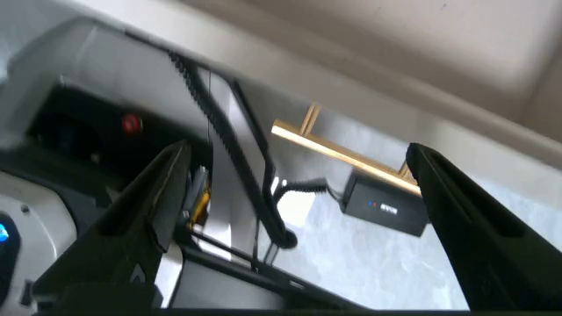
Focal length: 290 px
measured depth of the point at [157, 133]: 499 mm
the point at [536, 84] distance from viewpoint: 300 mm
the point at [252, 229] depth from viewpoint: 521 mm
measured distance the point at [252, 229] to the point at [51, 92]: 426 mm
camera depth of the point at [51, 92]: 496 mm
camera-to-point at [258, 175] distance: 501 mm
